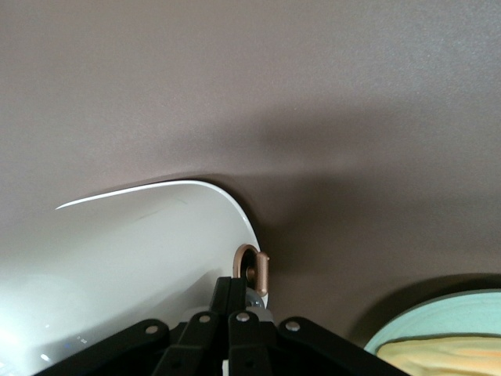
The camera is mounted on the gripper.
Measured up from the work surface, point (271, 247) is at 0 millimetres.
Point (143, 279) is 108 millimetres above the work surface.
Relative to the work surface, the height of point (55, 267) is 128 millimetres.
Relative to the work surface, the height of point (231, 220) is 25 millimetres.
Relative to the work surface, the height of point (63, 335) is 146 millimetres.
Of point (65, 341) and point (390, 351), point (65, 341) is higher.
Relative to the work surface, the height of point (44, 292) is 140 millimetres.
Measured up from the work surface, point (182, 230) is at 64 millimetres.
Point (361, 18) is 0 millimetres above the work surface.
